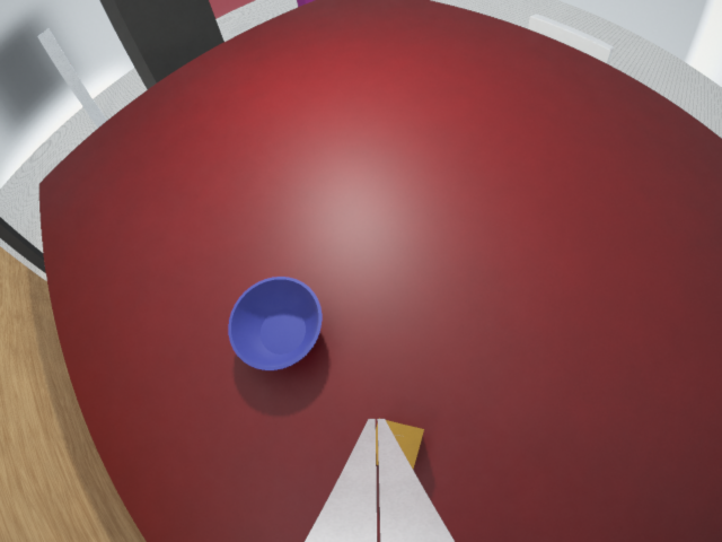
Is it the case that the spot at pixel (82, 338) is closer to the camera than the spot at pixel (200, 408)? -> no
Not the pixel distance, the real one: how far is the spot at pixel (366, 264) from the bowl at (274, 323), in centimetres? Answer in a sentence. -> I'd say 11.5 cm.
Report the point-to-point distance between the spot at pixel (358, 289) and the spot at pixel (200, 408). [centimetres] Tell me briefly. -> About 21.0 cm, straight-line.
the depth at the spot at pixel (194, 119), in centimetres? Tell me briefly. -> Maybe 58.2 cm.
